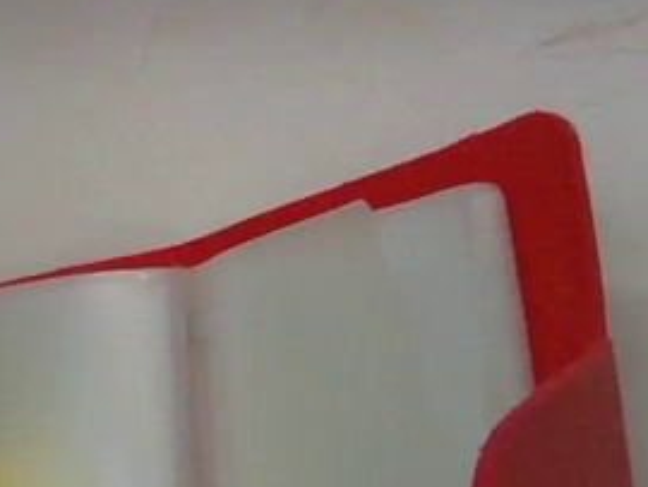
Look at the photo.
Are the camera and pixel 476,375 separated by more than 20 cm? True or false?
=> false
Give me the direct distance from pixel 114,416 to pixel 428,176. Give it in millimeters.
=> ~70 mm
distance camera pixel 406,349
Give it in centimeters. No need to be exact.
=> ~15 cm
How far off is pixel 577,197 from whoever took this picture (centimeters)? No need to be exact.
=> ~16 cm
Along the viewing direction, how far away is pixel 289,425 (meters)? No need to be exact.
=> ~0.16 m
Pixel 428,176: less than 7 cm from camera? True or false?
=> false
